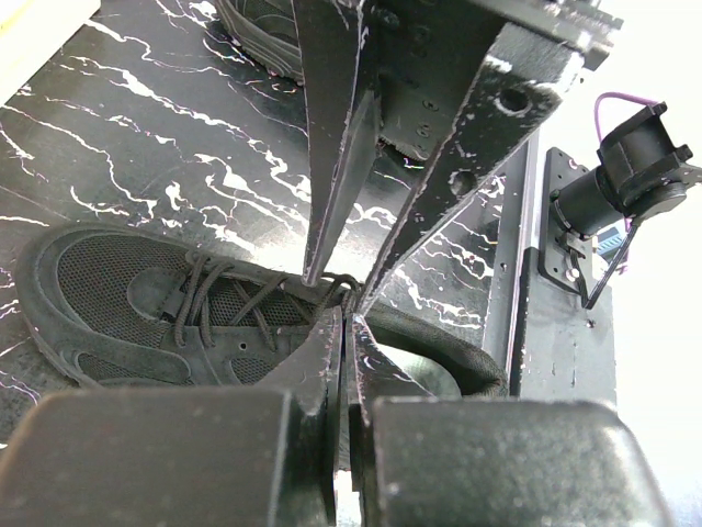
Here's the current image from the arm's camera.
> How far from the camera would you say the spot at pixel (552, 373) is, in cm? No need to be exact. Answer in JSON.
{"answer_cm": 40}
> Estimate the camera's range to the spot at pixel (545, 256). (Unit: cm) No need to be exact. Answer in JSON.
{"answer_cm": 45}
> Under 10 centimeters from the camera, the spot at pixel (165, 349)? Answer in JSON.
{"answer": false}
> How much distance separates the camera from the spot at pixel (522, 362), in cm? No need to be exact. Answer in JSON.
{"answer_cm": 39}
